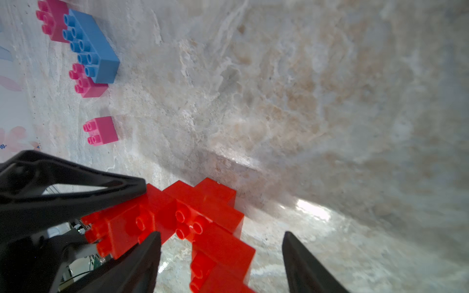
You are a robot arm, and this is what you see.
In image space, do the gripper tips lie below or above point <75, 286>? above
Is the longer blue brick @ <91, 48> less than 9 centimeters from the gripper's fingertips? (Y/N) N
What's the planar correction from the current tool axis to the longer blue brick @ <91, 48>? left: 13.5 centimeters, up: 9.7 centimeters
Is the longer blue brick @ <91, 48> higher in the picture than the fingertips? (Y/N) Y
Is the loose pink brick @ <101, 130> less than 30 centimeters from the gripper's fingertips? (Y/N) Y
